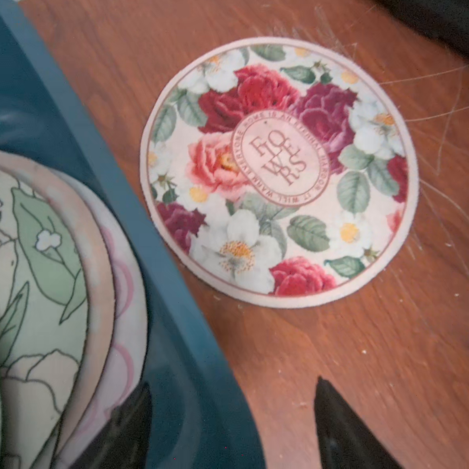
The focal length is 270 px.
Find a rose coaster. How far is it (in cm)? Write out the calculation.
Location: (279, 169)
Edge pixels: (194, 61), (364, 284)
Apparent size = √((364 − 194)² + (284 − 61)²) = 280 px
Physical size ≈ 18.7 cm
Distance = focal length × physical size / apparent size = 270 × 18.7 / 280 = 18.0 cm
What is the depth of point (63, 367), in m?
0.127
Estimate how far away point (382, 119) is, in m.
0.194
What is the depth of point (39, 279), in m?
0.136
